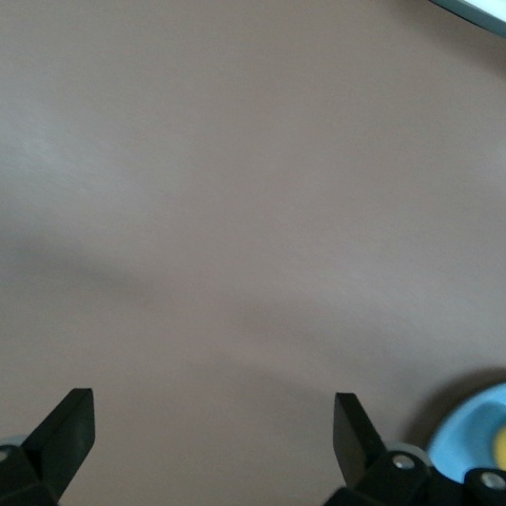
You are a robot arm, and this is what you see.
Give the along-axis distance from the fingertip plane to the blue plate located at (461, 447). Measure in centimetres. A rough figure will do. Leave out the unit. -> 19
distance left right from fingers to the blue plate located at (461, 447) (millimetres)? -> 206 to the right
